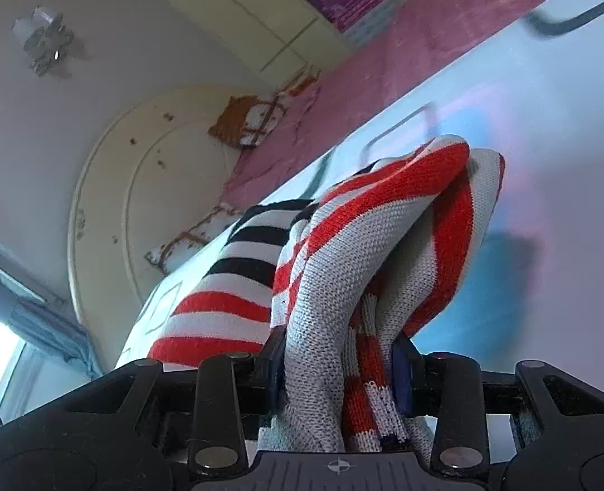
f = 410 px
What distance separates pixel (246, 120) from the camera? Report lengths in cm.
201.1 cm

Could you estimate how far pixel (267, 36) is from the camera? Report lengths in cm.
238.8 cm

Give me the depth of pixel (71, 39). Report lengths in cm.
154.8 cm

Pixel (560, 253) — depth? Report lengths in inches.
8.3 in

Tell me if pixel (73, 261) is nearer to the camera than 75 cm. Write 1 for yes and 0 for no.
0

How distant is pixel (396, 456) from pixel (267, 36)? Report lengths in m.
2.700 m

